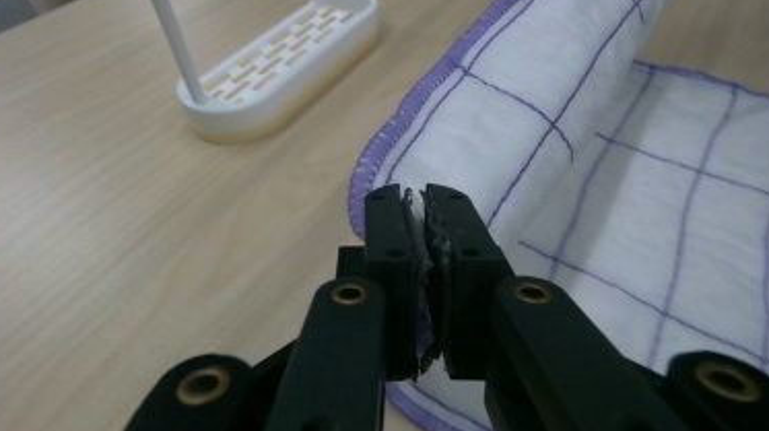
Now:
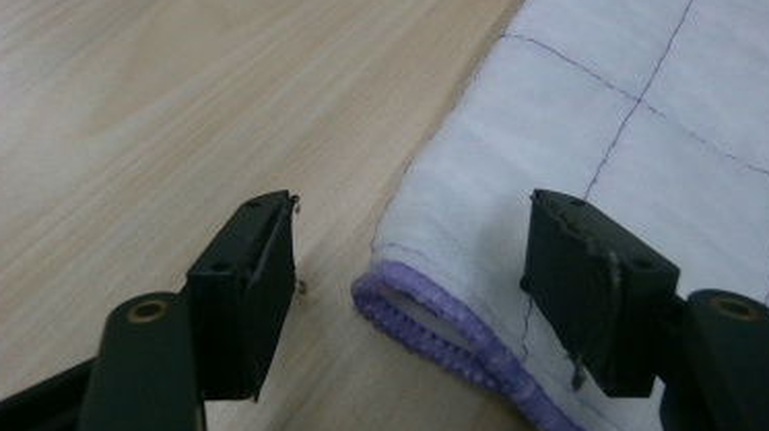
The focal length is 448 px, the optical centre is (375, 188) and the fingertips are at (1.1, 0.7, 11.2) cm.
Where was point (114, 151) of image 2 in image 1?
[223, 309]
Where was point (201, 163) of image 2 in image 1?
[283, 315]
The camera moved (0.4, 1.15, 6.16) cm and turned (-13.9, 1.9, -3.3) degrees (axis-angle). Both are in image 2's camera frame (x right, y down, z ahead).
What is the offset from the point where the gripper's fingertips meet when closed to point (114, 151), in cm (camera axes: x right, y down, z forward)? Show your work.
Same point in image 1: (223, 309)
Lens distortion: small
Corrected for the turn = (223, 309) rotated by (13.9, -1.9, 3.3) degrees = (208, 189)
Shift in x = 208 − 114 = 94 px
Pixels from centre = 208 − 375 = -167 px
Depth = (focal length × move right − pixels from centre × move ahead) / shift = (448 × 0.4 − (-167) × 6.16) / 94 = (179.2 − (-1028.72)) / 94 = 1207.92 / 94 = 12.9 cm
Right of the camera = (x − centre x) × depth / focal length = (114 − 375) × 12.9 / 448 = -7.5 cm
Down from the camera = (y − centre y) × depth / focal length = (151 − 188) × 12.9 / 448 = -1.1 cm
Offset = (right, down, depth) − fingertips = (-7.5, -1.1, 12.9) − (1.1, 0.7, 11.2) = (-8.6, -1.8, 1.7) cm
Between the fingers? no
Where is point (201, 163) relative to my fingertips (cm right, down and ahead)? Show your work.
Same point in image 1: (283, 315)
Lens distortion: small
Corrected for the turn = (283, 315) rotated by (13.9, -1.9, 3.3) degrees = (267, 198)
Shift in x = 267 − 201 = 66 px
Pixels from centre = 267 − 375 = -108 px
Depth = (focal length × move right − pixels from centre × move ahead) / shift = (448 × 0.4 − (-108) × 6.16) / 66 = (179.2 − (-665.28)) / 66 = 844.48 / 66 = 12.8 cm
Right of the camera = (x − centre x) × depth / focal length = (201 − 375) × 12.8 / 448 = -5.0 cm
Down from the camera = (y − centre y) × depth / focal length = (163 − 188) × 12.8 / 448 = -0.7 cm
Offset = (right, down, depth) − fingertips = (-5.0, -0.7, 12.8) − (1.1, 0.7, 11.2) = (-6.1, -1.4, 1.6) cm
Between the fingers? no
